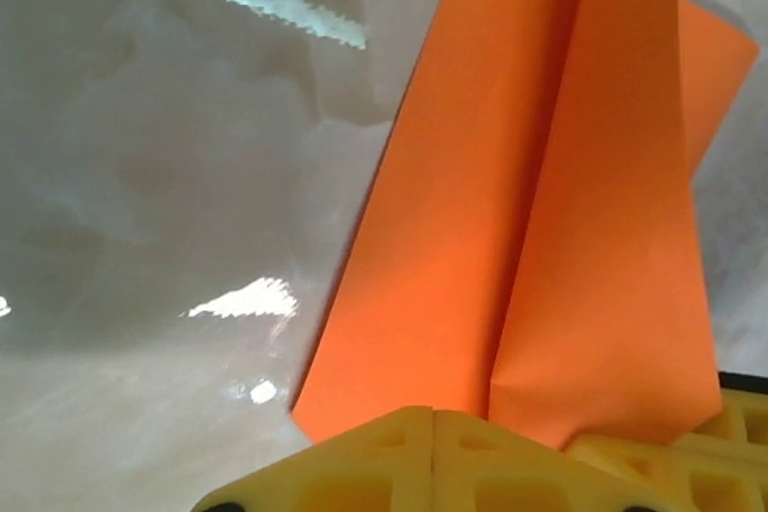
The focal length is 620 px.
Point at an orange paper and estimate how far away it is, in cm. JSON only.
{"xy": [416, 334], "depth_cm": 12.6}
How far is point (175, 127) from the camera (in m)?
0.080
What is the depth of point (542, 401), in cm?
12.4
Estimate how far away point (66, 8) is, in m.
0.067
